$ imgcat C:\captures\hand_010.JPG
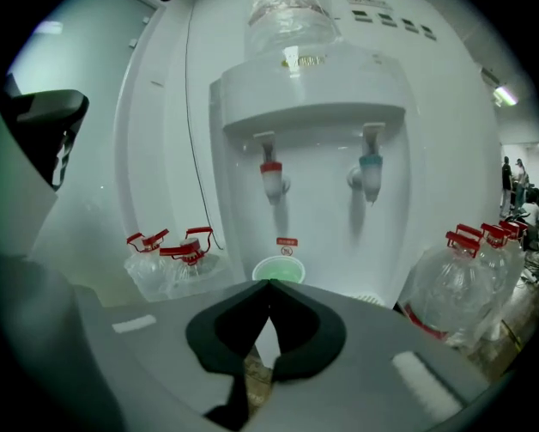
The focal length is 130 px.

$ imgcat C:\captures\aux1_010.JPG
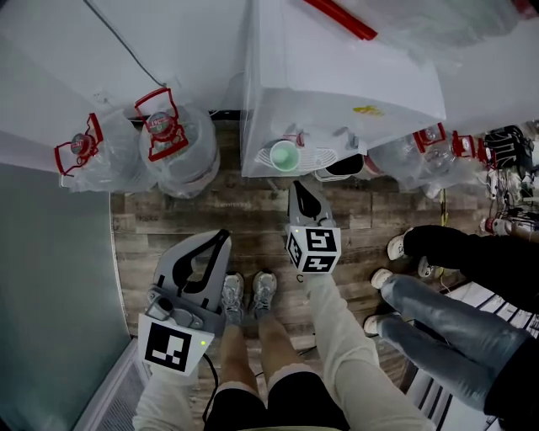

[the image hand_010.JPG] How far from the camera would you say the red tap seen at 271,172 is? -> 14 cm
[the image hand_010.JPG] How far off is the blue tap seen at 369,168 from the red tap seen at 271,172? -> 11 cm
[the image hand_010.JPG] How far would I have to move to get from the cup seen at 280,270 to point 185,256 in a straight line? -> 33 cm
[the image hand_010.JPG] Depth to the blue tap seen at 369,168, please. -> 11 cm
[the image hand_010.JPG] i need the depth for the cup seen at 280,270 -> 20 cm
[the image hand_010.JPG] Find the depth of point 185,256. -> 37 cm
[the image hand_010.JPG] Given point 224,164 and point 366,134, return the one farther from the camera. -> Point 224,164
